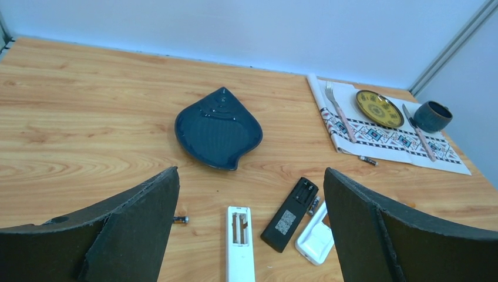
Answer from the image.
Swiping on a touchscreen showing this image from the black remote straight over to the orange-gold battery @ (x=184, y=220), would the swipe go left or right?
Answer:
Left
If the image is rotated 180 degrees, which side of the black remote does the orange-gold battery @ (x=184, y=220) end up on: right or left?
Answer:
Right
